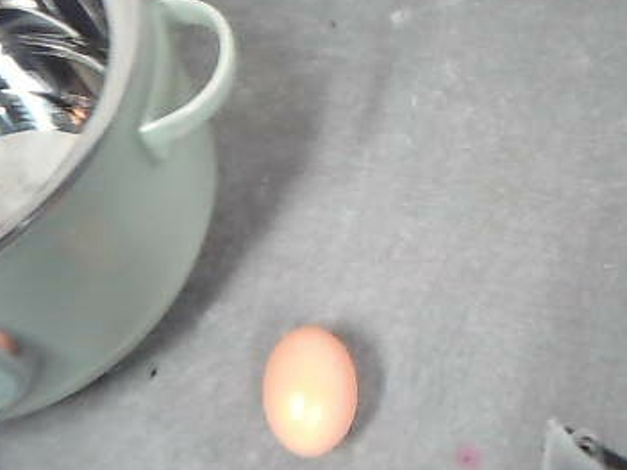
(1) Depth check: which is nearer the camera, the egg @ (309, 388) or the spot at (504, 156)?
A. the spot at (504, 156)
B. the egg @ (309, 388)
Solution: B
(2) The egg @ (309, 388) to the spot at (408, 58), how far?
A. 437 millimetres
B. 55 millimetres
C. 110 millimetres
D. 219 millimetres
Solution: D
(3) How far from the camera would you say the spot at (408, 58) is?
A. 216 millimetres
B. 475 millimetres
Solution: B
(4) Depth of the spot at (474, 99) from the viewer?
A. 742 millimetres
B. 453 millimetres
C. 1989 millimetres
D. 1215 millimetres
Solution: B
